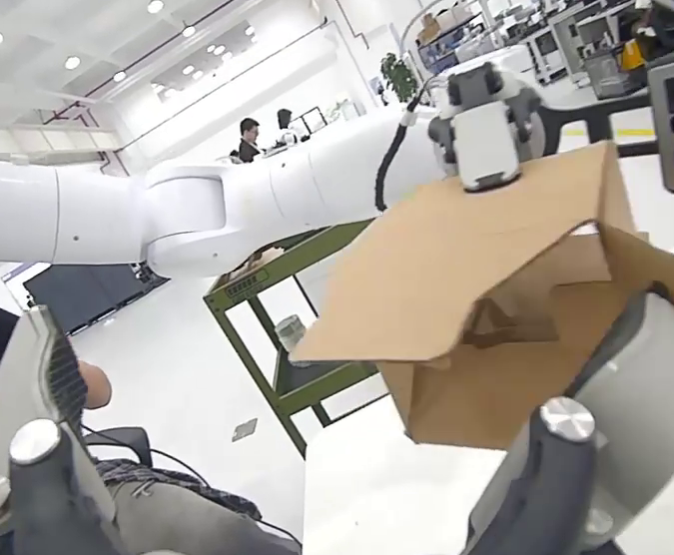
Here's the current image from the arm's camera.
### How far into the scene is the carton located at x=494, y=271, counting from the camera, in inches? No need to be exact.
Depth: 5 in.

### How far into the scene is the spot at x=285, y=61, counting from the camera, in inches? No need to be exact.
Depth: 238 in.

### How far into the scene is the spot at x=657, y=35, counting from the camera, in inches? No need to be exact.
Depth: 143 in.

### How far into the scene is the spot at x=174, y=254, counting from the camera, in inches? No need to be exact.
Depth: 17 in.

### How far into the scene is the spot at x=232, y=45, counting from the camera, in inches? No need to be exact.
Depth: 243 in.

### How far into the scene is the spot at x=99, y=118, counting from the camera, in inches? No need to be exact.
Depth: 234 in.

